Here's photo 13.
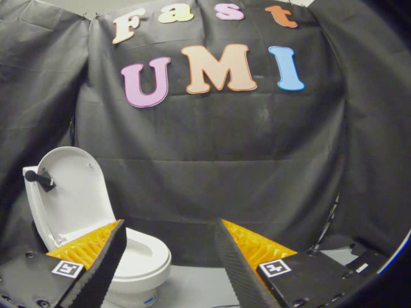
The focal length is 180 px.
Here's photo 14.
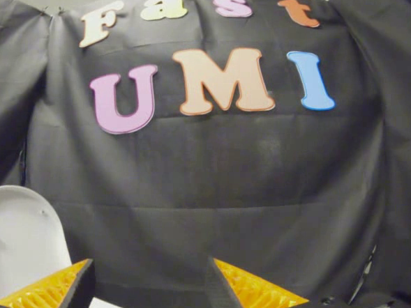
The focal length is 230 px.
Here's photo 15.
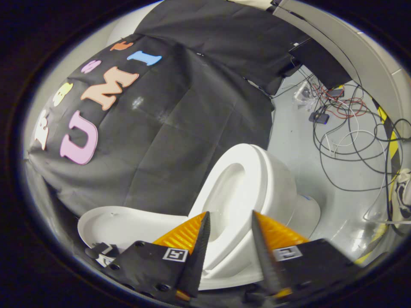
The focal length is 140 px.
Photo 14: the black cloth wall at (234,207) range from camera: 30.1 inches
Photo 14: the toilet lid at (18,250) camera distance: 16.5 inches
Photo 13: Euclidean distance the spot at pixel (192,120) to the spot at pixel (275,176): 20.1 inches
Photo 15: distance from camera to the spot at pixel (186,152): 30.5 inches
